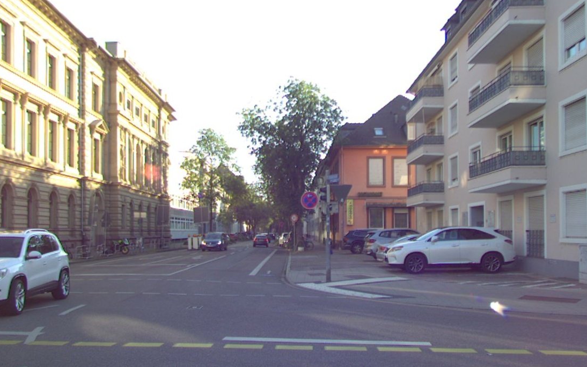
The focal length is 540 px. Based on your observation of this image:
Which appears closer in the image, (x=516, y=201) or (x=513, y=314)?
(x=513, y=314)

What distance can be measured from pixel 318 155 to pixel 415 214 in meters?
8.91

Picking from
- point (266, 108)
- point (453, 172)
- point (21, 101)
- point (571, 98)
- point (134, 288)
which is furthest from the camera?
point (266, 108)

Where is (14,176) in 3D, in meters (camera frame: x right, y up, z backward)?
(-16.67, 0.40, -31.43)

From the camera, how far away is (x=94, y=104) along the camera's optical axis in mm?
45279

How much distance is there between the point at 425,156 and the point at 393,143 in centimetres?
1219

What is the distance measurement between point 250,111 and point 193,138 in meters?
26.9

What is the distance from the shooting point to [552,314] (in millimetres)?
10527

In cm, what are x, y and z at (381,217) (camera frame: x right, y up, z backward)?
(781, -296, -4801)

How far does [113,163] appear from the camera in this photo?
4658 centimetres

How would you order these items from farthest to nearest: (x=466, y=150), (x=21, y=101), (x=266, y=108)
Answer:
(x=266, y=108)
(x=21, y=101)
(x=466, y=150)

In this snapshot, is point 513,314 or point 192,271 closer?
point 513,314

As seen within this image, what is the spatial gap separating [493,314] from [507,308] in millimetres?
1196

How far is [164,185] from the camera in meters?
64.2

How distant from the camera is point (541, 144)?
61.7 ft

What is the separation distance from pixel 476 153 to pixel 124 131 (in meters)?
33.7

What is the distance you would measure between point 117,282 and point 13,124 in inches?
778

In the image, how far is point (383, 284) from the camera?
16.0m

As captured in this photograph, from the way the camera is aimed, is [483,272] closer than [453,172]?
Yes

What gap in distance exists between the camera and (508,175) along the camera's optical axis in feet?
60.7

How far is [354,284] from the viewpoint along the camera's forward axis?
16597 millimetres

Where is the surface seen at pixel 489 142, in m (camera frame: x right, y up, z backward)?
(8.46, 1.67, -23.70)

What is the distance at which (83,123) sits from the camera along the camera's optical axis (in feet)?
137
